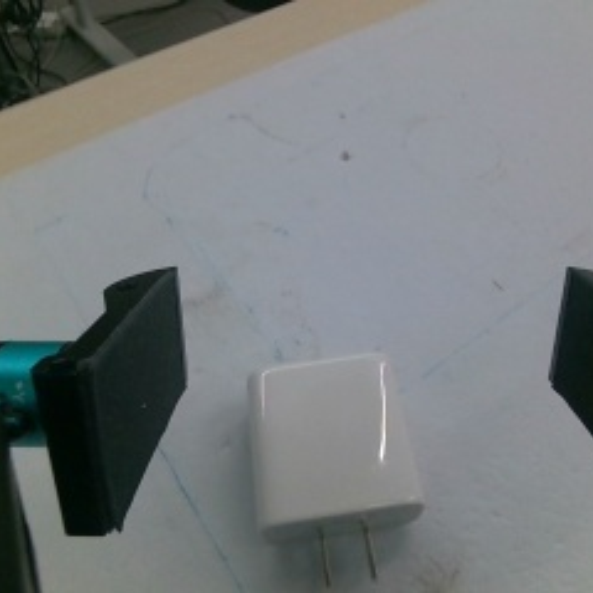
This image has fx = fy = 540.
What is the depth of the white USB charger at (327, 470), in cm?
15.4
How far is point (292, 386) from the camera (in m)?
0.167
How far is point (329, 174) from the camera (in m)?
0.262
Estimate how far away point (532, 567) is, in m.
0.160
